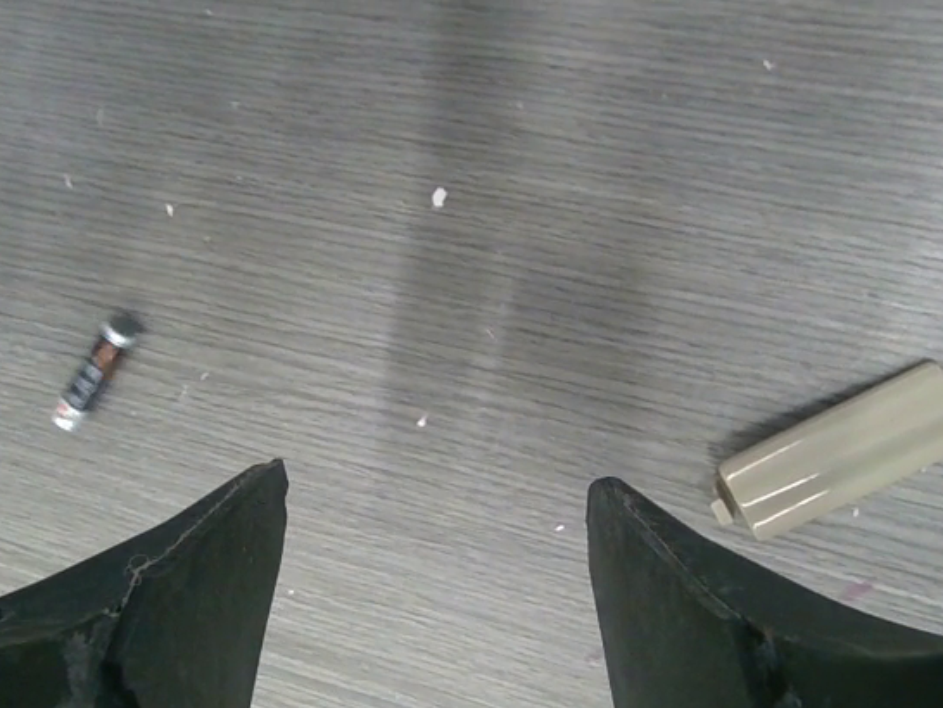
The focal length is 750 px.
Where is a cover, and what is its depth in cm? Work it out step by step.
Pixel: (843, 449)
Edges: (817, 414), (857, 500)
Apparent span = sqrt((857 - 817)^2 + (500 - 414)^2) = 95 px
Physical span ≈ 2.4 cm
Depth = focal length * physical span / apparent span = 750 * 2.4 / 95 = 18.9 cm
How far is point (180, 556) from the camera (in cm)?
9.7
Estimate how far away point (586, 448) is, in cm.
20.5
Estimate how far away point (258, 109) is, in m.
0.200
